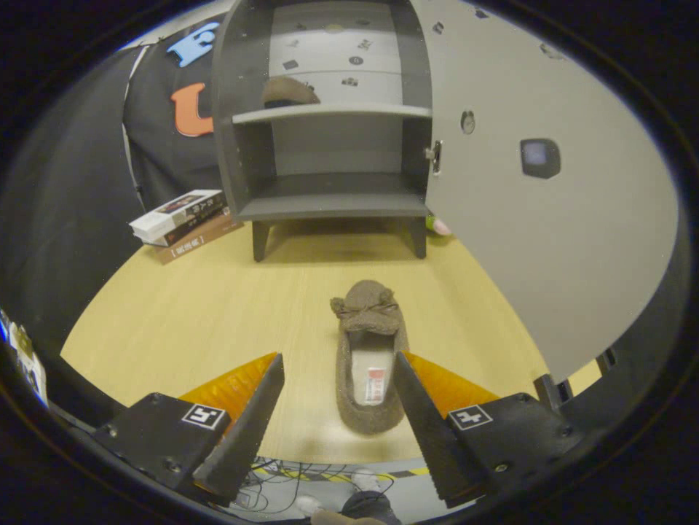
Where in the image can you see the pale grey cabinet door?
(555, 218)

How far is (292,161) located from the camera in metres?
0.597

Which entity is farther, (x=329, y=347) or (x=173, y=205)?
(x=173, y=205)

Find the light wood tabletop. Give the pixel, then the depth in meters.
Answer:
(191, 321), 0.323 meters

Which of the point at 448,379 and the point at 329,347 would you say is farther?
the point at 329,347

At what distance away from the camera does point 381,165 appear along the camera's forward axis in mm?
619

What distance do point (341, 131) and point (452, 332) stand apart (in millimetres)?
608

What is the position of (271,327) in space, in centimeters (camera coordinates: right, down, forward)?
(-11.6, 11.3, 32.9)

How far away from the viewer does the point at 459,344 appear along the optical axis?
29.7cm

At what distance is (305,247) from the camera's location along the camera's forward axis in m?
0.539

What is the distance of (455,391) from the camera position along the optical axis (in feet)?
0.296

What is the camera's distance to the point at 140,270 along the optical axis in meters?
0.442

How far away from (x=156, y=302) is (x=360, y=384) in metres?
0.426

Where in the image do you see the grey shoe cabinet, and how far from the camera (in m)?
(329,146), 0.578 m

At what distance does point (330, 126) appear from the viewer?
0.540 m

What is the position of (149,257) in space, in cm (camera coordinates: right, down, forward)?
(-58.0, -2.1, 49.7)

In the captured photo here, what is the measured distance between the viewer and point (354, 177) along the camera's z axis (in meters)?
0.580

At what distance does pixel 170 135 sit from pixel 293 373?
1.043 meters

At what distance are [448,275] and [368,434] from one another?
1.204 ft

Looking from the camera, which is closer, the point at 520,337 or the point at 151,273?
the point at 520,337
